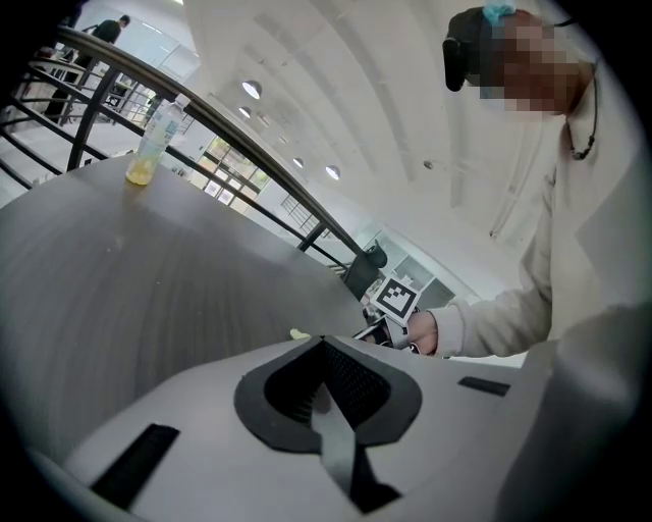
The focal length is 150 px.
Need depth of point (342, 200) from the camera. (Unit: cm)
544.8 centimeters
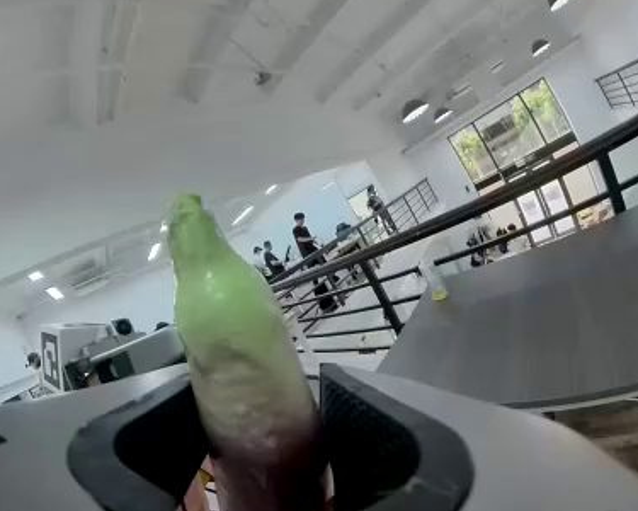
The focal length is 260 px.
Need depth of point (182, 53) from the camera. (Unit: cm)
210.8 centimeters
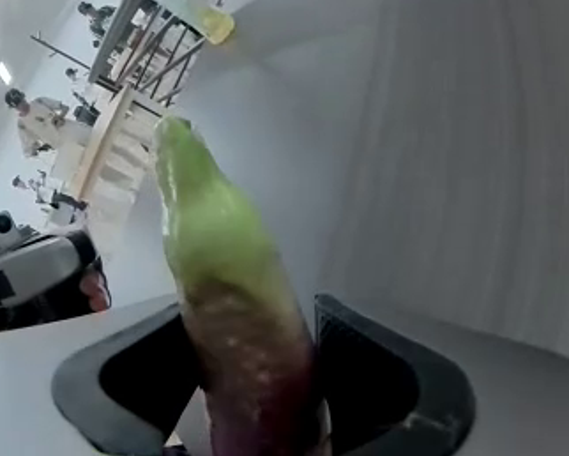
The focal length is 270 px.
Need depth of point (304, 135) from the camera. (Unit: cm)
23.0 centimeters
